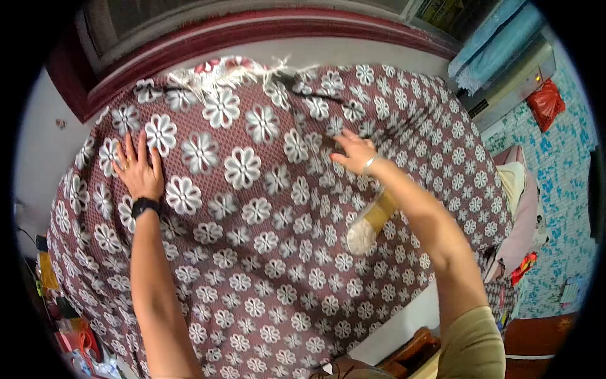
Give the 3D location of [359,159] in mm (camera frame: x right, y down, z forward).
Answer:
(103, -73, 382)

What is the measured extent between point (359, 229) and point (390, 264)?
0.284 metres

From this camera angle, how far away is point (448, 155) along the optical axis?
843mm

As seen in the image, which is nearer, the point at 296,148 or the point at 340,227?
the point at 296,148

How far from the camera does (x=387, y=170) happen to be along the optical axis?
33.1 centimetres

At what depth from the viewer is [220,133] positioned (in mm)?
338

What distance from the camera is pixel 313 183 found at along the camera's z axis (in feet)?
2.028

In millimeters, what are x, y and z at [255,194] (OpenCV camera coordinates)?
(-125, -2, 444)

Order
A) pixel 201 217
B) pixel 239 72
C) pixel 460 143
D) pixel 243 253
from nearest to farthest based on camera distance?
pixel 239 72 < pixel 201 217 < pixel 243 253 < pixel 460 143

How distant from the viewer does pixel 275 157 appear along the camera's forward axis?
1.361ft

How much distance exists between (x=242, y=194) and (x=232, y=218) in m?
0.085

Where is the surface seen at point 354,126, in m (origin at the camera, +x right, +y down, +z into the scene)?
(0.152, -0.226, 0.599)

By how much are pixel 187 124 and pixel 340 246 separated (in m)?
0.714

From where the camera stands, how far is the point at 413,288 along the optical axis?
2.683 ft

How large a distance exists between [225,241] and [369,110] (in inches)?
23.14

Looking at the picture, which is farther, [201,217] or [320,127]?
[320,127]

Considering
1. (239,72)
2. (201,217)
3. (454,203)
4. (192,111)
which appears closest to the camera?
(192,111)

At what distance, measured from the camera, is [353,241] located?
745 millimetres

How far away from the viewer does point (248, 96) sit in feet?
1.160

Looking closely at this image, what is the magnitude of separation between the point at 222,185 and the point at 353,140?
30.4cm

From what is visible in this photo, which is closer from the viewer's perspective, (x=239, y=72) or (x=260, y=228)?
(x=239, y=72)

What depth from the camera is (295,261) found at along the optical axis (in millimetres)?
688

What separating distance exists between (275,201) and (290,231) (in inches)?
6.16
